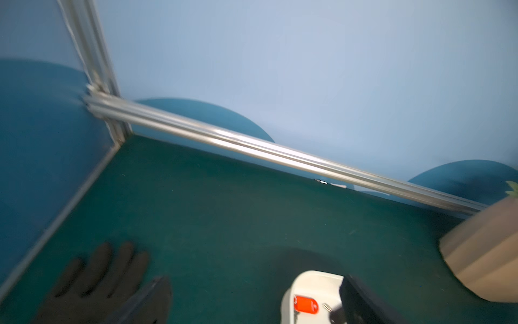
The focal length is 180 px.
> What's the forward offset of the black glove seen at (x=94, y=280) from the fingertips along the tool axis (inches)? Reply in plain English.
The black glove seen at (x=94, y=280) is 3.8 inches ahead.
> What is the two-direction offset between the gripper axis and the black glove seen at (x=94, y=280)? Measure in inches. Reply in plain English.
The alignment correction needed for the black glove seen at (x=94, y=280) in the gripper's frame is 8.8 inches to the left and 5.9 inches down.
